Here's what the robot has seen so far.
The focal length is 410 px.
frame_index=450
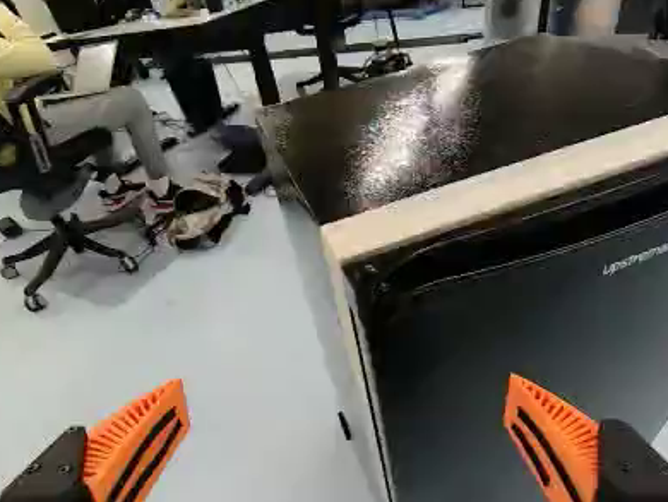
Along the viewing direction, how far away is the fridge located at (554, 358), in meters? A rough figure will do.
0.4 m
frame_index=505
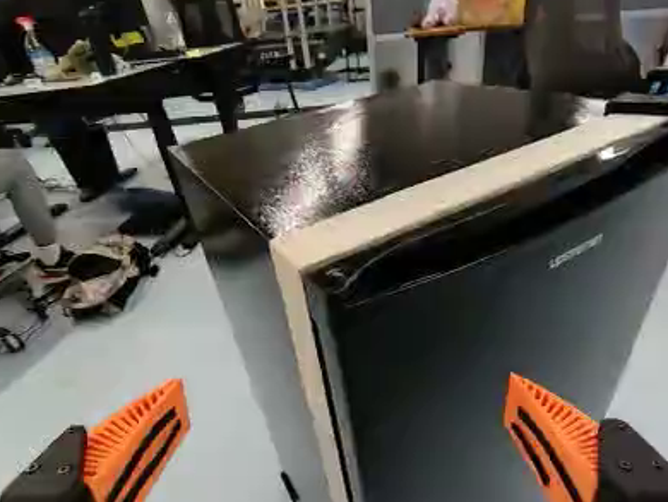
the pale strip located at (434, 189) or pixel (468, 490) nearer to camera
The pale strip located at (434, 189)
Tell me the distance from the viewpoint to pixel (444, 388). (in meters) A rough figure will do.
0.3 m
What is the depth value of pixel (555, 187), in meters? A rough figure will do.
0.3 m
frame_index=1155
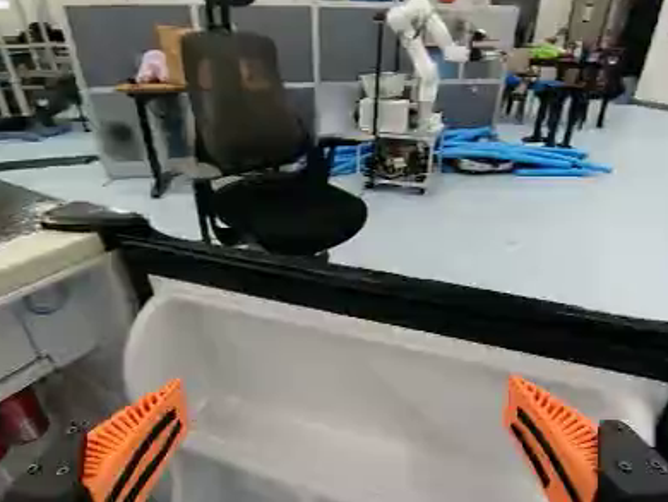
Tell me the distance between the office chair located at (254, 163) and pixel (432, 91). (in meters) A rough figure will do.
1.9 m
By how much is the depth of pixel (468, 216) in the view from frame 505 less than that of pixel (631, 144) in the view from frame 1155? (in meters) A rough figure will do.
4.1 m
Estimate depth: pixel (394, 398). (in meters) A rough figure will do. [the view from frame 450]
0.3 m
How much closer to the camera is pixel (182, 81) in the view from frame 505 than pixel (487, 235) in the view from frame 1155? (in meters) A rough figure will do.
0.4 m
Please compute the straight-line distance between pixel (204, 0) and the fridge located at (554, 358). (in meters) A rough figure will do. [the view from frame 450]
1.8 m
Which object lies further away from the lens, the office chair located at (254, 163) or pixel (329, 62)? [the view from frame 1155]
Pixel (329, 62)
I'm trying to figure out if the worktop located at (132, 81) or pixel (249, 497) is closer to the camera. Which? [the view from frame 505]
Pixel (249, 497)
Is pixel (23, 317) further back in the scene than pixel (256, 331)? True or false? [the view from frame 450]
True
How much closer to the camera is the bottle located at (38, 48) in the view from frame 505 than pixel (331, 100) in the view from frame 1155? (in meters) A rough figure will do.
1.8 m
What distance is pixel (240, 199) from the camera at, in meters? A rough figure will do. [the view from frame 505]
0.4 m
